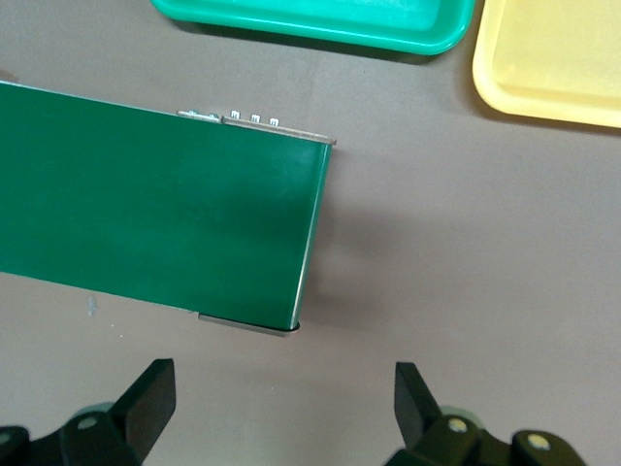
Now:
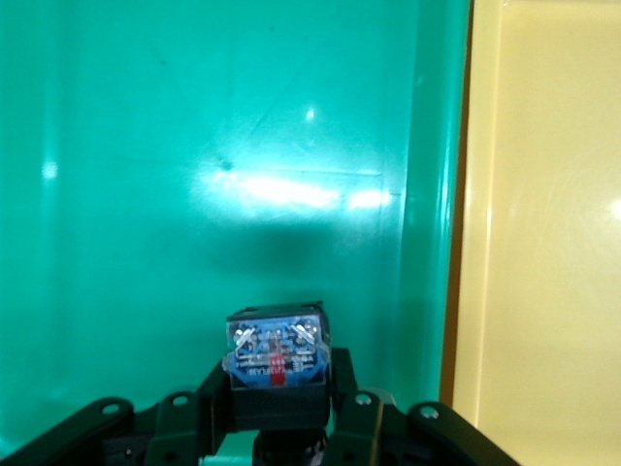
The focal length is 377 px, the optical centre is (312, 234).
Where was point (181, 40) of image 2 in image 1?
out of view
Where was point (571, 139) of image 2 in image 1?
out of view
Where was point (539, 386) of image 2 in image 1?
[556, 15]
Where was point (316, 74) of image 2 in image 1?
out of view
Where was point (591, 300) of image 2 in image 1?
out of view
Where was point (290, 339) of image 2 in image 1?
out of view
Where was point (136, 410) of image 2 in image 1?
on the gripper
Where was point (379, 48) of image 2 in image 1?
out of view
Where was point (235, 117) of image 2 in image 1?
out of view
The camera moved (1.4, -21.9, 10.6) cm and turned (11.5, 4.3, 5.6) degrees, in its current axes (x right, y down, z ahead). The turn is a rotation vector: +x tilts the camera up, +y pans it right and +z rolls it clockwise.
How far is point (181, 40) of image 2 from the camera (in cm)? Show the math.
In image 1: out of view, so can't triangulate
Depth: about 21.5 cm
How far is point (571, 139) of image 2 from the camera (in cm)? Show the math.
In image 1: out of view, so can't triangulate
Depth: about 22.2 cm
